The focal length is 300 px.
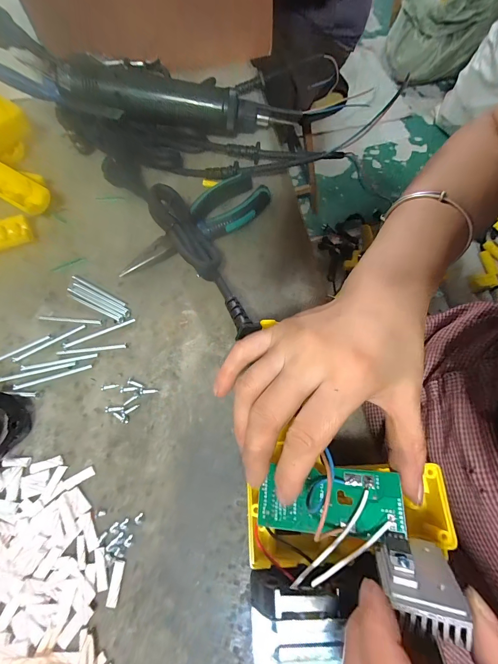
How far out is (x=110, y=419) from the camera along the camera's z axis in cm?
23.3

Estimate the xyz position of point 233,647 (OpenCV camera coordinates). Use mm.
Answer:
(-9, 182, 174)

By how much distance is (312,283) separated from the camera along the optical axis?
271 millimetres

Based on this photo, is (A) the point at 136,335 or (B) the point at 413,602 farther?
(A) the point at 136,335

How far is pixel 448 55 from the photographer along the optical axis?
1.542 metres

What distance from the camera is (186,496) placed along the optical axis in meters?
0.209

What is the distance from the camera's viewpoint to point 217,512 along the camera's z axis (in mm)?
204

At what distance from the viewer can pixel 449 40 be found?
1496 millimetres

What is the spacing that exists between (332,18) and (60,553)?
1.099 metres

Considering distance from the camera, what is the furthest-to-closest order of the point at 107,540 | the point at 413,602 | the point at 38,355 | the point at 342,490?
the point at 38,355, the point at 107,540, the point at 342,490, the point at 413,602

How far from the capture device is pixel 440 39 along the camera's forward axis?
149.7 centimetres

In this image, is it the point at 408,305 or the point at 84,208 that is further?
the point at 84,208

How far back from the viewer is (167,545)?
0.649ft

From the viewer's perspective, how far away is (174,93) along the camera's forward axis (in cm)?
31.8

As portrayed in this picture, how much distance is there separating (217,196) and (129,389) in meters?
0.204

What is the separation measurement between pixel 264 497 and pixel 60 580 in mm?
142

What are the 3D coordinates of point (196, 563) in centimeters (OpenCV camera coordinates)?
(-3.3, 14.8, 19.3)

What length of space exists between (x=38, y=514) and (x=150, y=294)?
0.183 meters

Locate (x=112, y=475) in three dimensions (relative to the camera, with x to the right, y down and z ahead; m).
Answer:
(-0.099, 0.104, 0.218)

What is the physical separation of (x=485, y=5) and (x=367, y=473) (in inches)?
87.23

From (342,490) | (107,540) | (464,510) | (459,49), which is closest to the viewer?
(342,490)

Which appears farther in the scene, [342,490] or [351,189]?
[351,189]

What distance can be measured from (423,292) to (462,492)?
9.22 inches
